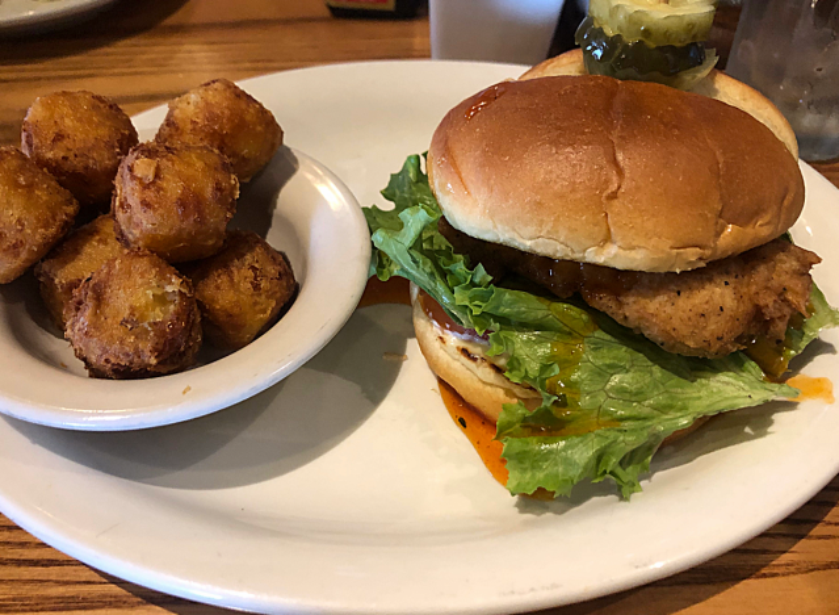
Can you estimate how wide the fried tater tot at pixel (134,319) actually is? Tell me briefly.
The fried tater tot at pixel (134,319) is approximately 35 mm in width.
